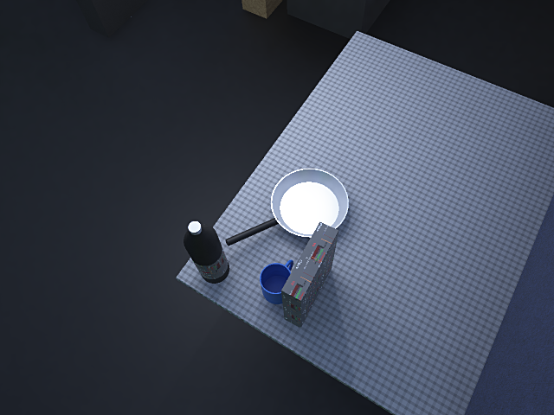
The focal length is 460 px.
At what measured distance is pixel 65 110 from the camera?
8.450 feet

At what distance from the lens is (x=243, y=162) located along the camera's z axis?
237.5cm

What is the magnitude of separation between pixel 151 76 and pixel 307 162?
59.32 inches

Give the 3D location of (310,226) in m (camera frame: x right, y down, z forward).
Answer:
(0.104, 0.058, 1.440)

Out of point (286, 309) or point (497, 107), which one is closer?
point (286, 309)

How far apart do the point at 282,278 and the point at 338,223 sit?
238 millimetres

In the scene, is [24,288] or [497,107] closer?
[497,107]

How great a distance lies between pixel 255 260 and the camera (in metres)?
1.40

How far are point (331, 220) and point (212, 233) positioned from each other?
0.43 meters

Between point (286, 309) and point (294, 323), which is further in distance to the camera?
point (294, 323)

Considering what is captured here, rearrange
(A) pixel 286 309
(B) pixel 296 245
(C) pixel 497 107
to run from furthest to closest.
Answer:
1. (C) pixel 497 107
2. (B) pixel 296 245
3. (A) pixel 286 309

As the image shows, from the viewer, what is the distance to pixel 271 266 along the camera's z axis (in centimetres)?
129.6

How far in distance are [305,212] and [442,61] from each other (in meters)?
1.67

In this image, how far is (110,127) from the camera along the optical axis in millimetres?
2509

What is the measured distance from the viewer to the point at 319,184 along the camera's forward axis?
150.6 cm

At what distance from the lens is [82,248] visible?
219.3 cm

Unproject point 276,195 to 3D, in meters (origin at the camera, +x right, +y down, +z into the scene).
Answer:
(-0.001, -0.037, 1.465)

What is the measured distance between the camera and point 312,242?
1.12 meters

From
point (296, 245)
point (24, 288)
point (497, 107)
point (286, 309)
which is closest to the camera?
point (286, 309)

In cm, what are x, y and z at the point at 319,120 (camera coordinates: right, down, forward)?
(15.0, -30.5, 162.6)

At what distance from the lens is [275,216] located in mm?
1415

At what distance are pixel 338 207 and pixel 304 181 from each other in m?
0.14

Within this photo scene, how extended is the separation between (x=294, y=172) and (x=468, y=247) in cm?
57.7
